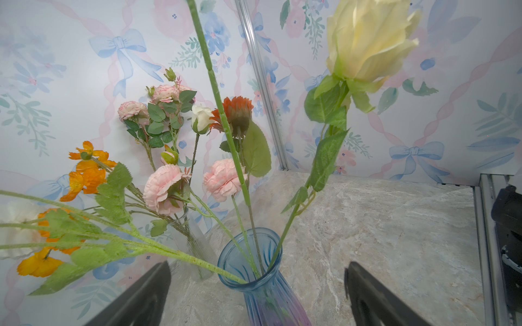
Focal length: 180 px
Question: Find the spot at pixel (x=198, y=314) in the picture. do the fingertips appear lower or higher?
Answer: Higher.

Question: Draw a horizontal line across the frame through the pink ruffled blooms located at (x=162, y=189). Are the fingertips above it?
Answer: No.

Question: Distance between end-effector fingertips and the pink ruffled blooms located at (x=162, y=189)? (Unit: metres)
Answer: 0.228 metres.

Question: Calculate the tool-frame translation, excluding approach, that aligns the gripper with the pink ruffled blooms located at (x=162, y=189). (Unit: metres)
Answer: Left 0.137 metres, down 0.062 metres.

